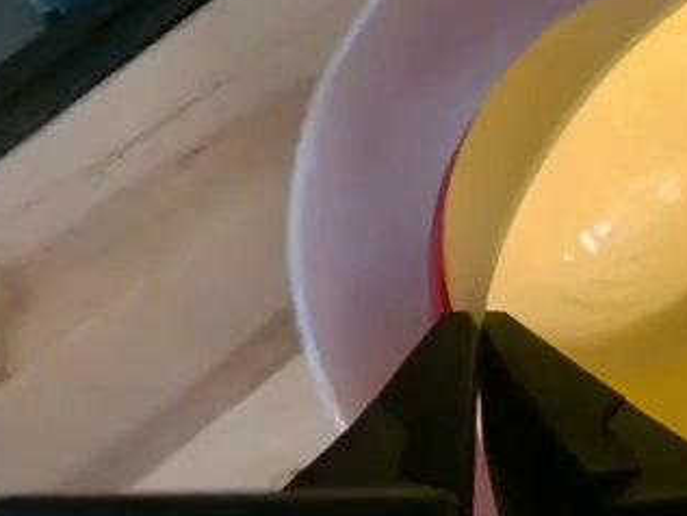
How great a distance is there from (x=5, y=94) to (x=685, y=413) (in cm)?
19.4

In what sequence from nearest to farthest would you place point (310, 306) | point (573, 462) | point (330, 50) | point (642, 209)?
point (573, 462), point (642, 209), point (310, 306), point (330, 50)

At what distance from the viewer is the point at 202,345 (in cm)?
20.5

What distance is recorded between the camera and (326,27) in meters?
0.203

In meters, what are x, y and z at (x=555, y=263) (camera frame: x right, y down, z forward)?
(0.042, 0.001, 0.138)

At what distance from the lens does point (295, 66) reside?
0.204m

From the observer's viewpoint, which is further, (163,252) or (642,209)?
(163,252)

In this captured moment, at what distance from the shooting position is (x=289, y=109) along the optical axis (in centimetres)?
20.4

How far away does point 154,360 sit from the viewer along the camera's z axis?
0.676 feet

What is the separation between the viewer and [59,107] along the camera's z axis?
0.206 m

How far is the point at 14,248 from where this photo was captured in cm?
20.7

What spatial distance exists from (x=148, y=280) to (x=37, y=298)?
3.1 cm

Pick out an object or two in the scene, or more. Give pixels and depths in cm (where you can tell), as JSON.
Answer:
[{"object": "white bowl", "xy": [339, 217]}, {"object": "black frame rail", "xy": [144, 22], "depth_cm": 20.5}]

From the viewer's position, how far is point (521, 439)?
0.078m

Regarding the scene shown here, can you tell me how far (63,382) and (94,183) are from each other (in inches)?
2.21

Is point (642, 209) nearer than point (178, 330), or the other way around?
point (642, 209)

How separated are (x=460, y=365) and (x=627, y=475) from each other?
0.029m

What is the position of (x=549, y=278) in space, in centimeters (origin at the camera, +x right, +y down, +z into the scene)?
(4.1, 0.4, 13.9)
